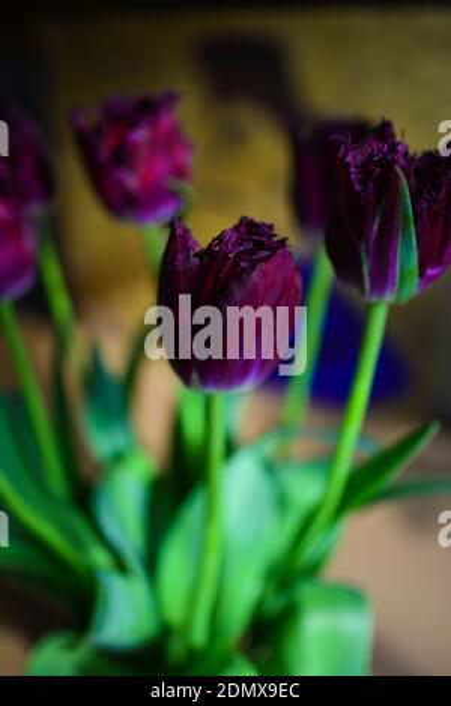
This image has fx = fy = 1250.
The green stem at (349, 425) and the tulip leaf at (245, 543) are 10cm apart.
The 3D distance between the dark purple flower at (226, 289) and the surface at (435, 552) comes to 30cm.
The green stem at (349, 425) lies at roughly 49cm from the camera.
The depth at the surface at (191, 475) is 59cm.
